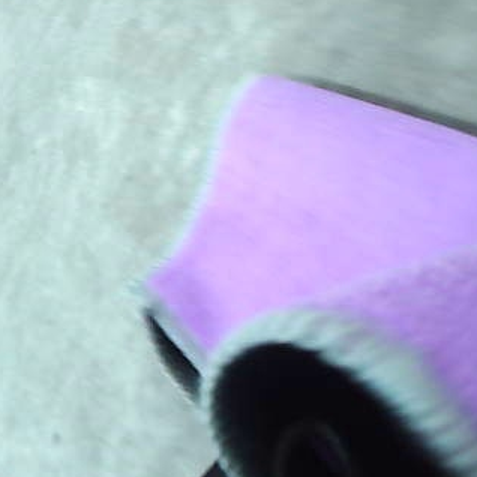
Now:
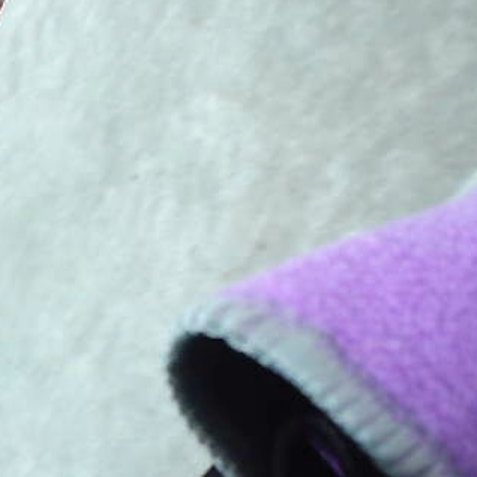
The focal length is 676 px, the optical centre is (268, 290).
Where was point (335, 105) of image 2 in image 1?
[173, 67]
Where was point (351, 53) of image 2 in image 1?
[183, 28]
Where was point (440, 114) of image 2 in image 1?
[238, 59]
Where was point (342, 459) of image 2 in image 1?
on the gripper
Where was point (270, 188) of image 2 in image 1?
[132, 135]
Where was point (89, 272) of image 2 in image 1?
[0, 233]
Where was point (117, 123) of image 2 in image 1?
[18, 114]
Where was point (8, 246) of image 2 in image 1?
out of view
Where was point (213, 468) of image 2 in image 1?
on the gripper
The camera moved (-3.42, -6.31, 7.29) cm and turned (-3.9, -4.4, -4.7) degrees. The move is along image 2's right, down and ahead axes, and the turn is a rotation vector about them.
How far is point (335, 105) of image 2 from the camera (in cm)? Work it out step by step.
Match in image 1: (173, 67)
Lens distortion: small
With the camera's turn undone = (173, 67) rotated by (3.9, 4.4, 4.7) degrees = (244, 11)
Disparity in y = 11 - 105 = -94 px
Pixels from centre = 11 - 290 = -279 px
Depth = (focal length × move down - pixels from centre × move ahead) / disparity = (676 × (-6.31) - (-279) × 7.29) / (-94) = (-4265.56 - (-2033.91)) / (-94) = -2231.65 / (-94) = 23.7 cm
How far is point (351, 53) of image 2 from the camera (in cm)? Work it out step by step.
Match in image 1: (183, 28)
Lens distortion: small
With the camera's turn undone = (183, 28) rotated by (3.9, 4.4, 4.7) degrees = (258, -29)
Disparity in x = 258 - 351 = -93 px
Pixels from centre = 258 - 268 = -10 px
Depth = (focal length × move right - pixels from centre × move ahead) / disparity = (676 × (-3.42) - (-10) × 7.29) / (-93) = (-2311.92 - (-72.9)) / (-93) = -2239.02 / (-93) = 24.1 cm
